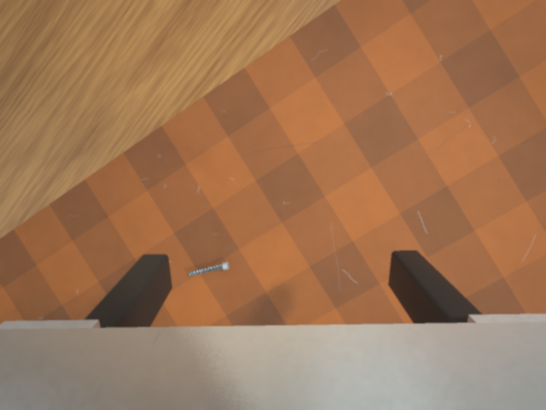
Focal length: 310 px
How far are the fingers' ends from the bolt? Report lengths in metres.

0.085

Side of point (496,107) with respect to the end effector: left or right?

right

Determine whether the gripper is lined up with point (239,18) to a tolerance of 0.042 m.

No.

